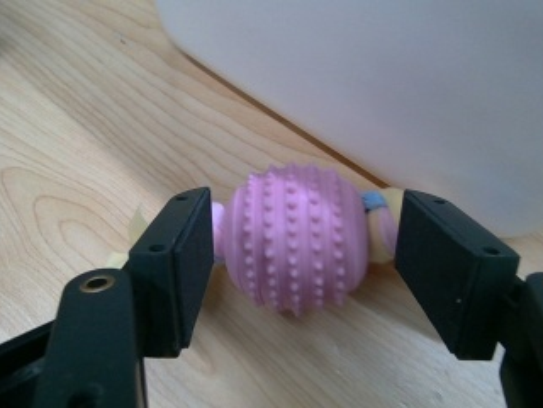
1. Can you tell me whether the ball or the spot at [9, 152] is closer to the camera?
Comparing the ball with the spot at [9, 152], the nearer to the camera is the ball.
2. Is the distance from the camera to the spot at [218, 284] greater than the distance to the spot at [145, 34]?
No
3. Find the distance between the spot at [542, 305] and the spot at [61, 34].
The 3D distance between the spot at [542, 305] and the spot at [61, 34] comes to 29.9 cm.
